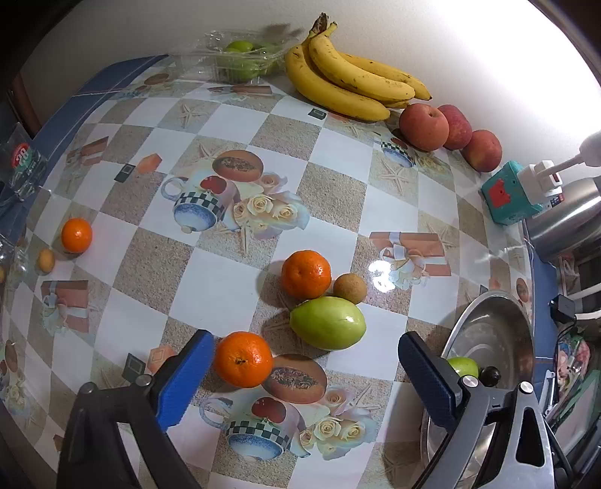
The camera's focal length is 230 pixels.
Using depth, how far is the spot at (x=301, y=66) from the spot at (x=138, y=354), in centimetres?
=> 37.7 centimetres
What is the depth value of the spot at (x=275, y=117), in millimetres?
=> 238 millimetres
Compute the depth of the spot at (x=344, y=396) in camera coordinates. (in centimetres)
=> 16.8 centimetres
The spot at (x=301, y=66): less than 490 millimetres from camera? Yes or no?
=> yes
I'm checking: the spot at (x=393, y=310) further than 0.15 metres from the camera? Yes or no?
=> yes
